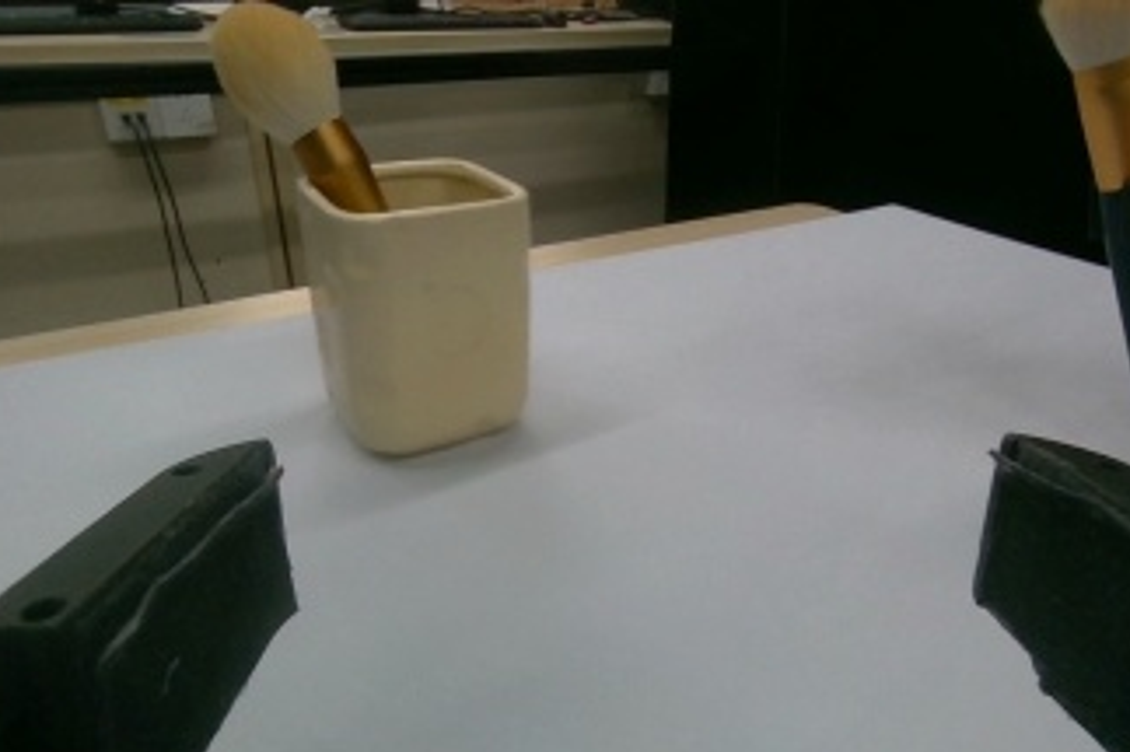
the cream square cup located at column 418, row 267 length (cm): 13.2
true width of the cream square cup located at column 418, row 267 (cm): 8.8
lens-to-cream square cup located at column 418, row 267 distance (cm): 28.9
